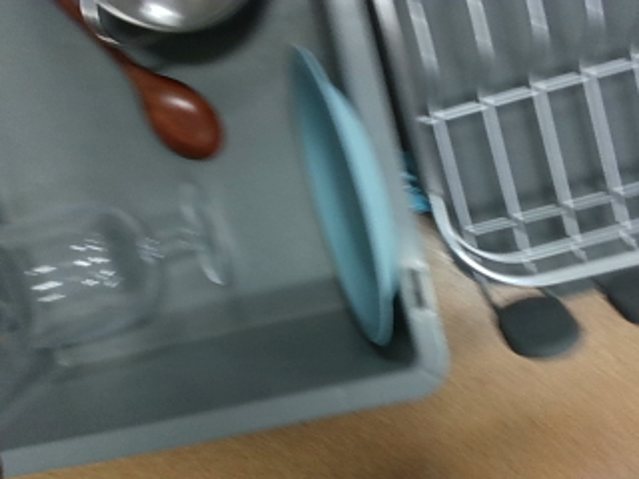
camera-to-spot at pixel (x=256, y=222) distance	43.1 centimeters
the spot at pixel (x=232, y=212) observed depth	43.1 centimeters
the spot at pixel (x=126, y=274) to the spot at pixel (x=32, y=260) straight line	6.3 centimeters
